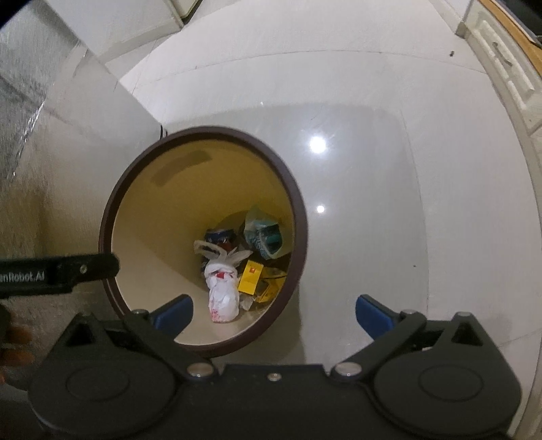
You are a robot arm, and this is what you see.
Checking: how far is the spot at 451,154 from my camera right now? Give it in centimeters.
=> Looks like 45.5 centimeters.
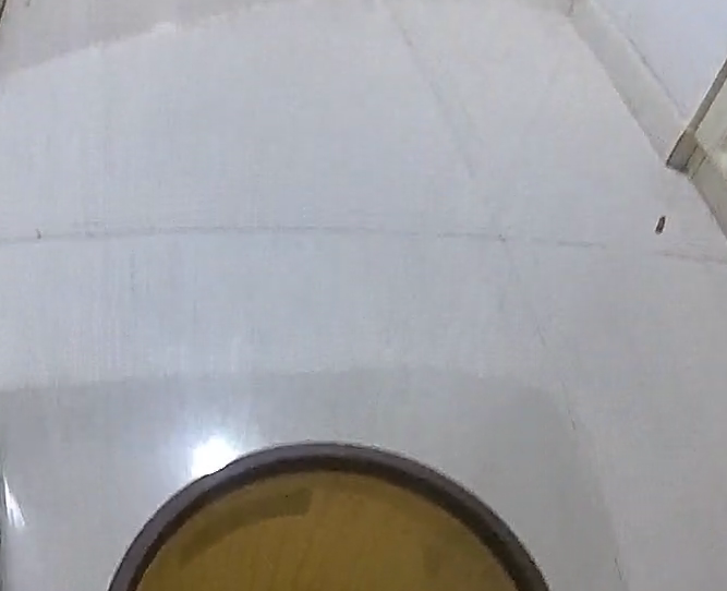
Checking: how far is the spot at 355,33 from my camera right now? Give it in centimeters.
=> Looks like 128.8 centimeters.
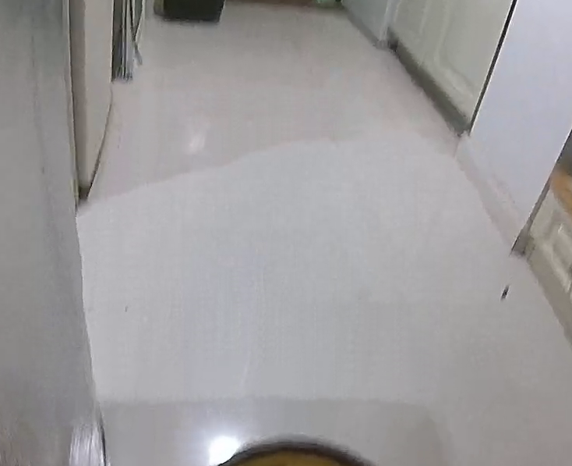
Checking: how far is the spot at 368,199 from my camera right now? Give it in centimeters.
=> Looks like 147.1 centimeters.
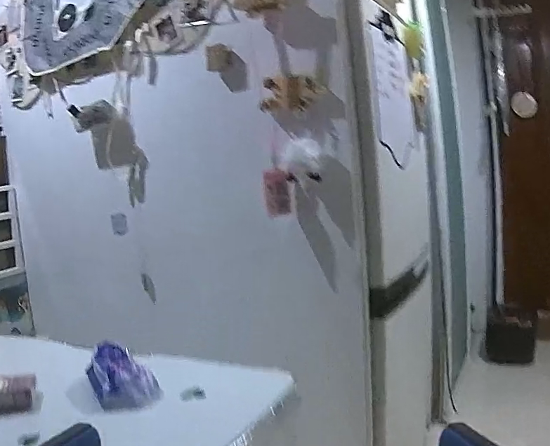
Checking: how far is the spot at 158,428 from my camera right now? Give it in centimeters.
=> Looks like 47.0 centimeters.
